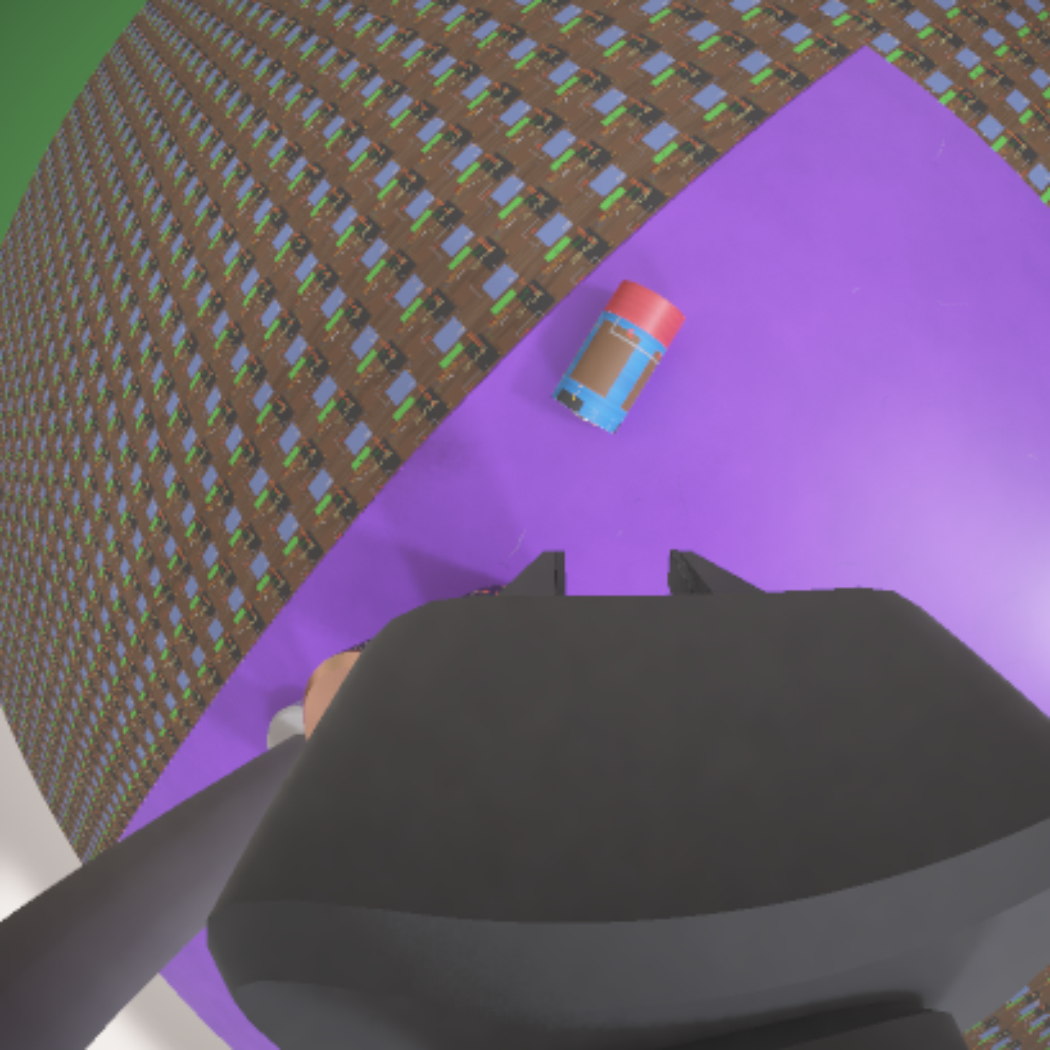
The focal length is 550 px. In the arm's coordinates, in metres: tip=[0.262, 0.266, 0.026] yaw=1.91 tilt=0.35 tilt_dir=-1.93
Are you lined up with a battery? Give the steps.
Battery: at (619, 355)
Spot straight below the gripper: (656, 530)
Error right in the image ~ -0.012 m
Error up in the image ~ 0.075 m
Image right, in the arm's axes = (cos(yaw), sin(yaw)) = (cos(1.91), sin(1.91)) = (-0.333, 0.943)
Image up, in the arm's axes = (-sin(yaw), cos(yaw)) = (-0.943, -0.333)
Move = error right * image right + error up * image up = -0.012 * (-0.333, 0.943) + 0.075 * (-0.943, -0.333) = (-0.067, -0.036) m
New position = tip + move = (0.262, 0.266) + (-0.067, -0.036) = (0.195, 0.230) m
Distance to move = sqrt((-0.067)**2 + (-0.036)**2) = 0.076 m
Lined up (within 0.02 m)? 0.076 >= 0.02, so no
